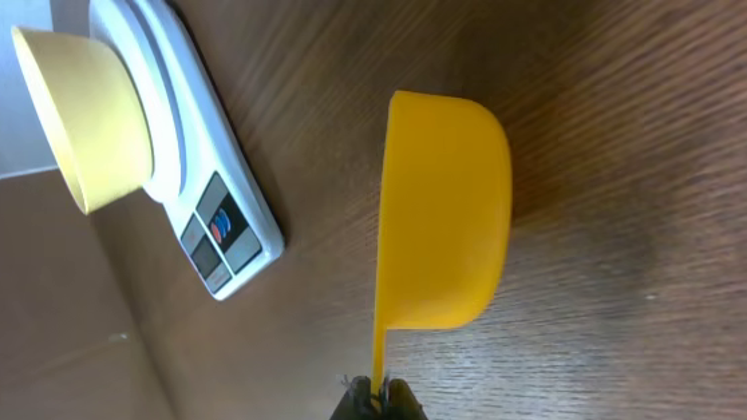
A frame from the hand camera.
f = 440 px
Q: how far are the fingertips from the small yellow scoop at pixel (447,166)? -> 55 millimetres
